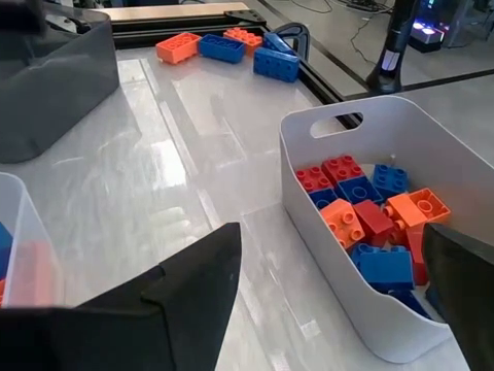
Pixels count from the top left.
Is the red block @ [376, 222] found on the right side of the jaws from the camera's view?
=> Yes.
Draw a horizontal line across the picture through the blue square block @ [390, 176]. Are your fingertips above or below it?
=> Below.
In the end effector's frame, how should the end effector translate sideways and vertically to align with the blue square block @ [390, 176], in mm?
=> 79 to the right, 50 down
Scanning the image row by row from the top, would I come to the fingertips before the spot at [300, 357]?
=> Yes.
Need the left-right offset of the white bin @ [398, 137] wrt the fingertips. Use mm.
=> 90 to the right
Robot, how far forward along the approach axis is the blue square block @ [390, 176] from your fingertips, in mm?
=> 207
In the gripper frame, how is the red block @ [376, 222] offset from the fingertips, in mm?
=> 52 to the right, 65 down, 142 forward
